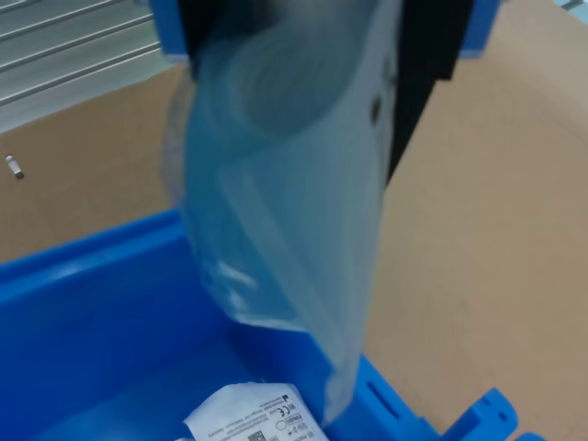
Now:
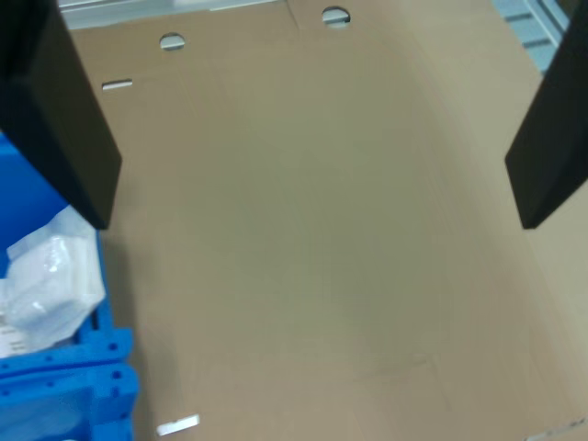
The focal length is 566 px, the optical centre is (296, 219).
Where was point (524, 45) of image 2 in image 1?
[563, 9]
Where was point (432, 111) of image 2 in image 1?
[525, 87]
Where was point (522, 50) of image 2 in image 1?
[565, 14]
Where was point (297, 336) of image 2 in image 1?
[543, 357]
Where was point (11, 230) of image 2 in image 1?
[182, 334]
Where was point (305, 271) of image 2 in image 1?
[508, 282]
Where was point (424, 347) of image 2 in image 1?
out of view
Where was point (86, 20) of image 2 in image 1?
[127, 79]
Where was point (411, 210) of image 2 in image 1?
[567, 188]
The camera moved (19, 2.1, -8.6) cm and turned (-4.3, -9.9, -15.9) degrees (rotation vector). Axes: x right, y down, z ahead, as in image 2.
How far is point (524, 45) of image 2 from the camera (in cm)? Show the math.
In image 1: (563, 9)
Lens distortion: small
Corrected for the turn = (563, 9) rotated by (4.3, 9.9, 15.9) degrees = (767, 41)
Parallax in x = 767 - 524 = 243 px
Pixels from centre = 767 - 296 = 471 px
Depth = (focal length * move right - pixels from centre * move ahead) / parallax = (566 * 19 - 471 * (-8.6)) / 243 = (10754 - (-4050.6)) / 243 = 14804.6 / 243 = 60.9 cm
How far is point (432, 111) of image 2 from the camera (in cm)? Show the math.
In image 1: (525, 87)
Lens distortion: small
Corrected for the turn = (525, 87) rotated by (4.3, 9.9, 15.9) degrees = (691, 117)
Parallax in x = 691 - 432 = 259 px
Pixels from centre = 691 - 296 = 395 px
Depth = (focal length * move right - pixels from centre * move ahead) / parallax = (566 * 19 - 395 * (-8.6)) / 259 = (10754 - (-3397)) / 259 = 14151 / 259 = 54.6 cm
